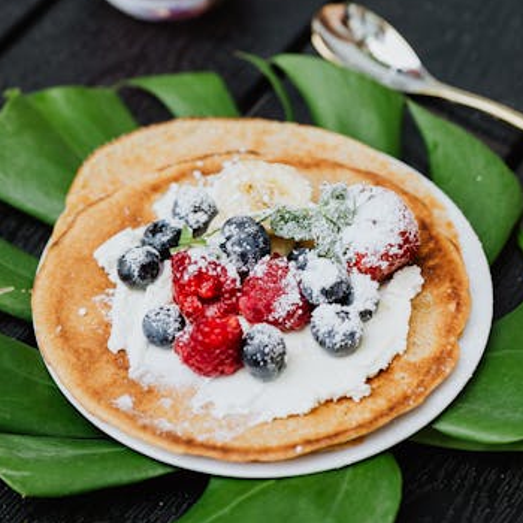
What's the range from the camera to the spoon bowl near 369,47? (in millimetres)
920 mm
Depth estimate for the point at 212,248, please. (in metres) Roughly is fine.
0.80 m
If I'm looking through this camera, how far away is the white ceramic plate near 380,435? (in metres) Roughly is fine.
0.76 m
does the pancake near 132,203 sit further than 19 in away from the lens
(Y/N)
Y
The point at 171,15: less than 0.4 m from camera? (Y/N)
N
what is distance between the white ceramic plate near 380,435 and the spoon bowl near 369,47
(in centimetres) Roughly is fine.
21 cm
